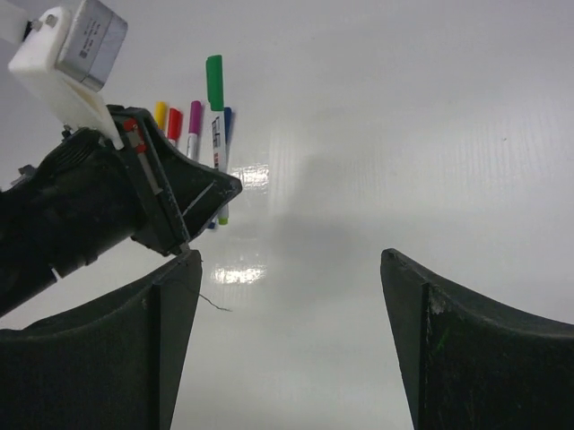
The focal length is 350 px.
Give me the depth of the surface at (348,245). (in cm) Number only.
33.6
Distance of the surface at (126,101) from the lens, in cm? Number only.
48.1
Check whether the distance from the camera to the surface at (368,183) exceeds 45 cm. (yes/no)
no
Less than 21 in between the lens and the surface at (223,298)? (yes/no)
yes
